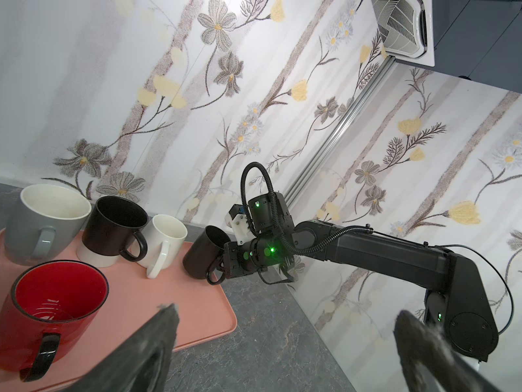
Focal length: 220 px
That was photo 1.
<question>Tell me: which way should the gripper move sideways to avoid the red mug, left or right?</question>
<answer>right</answer>
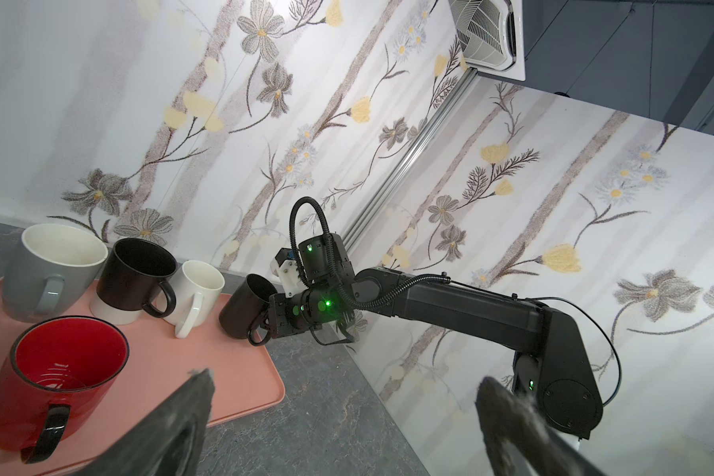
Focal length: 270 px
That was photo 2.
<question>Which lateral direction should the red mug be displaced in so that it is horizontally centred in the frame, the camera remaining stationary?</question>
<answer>right</answer>
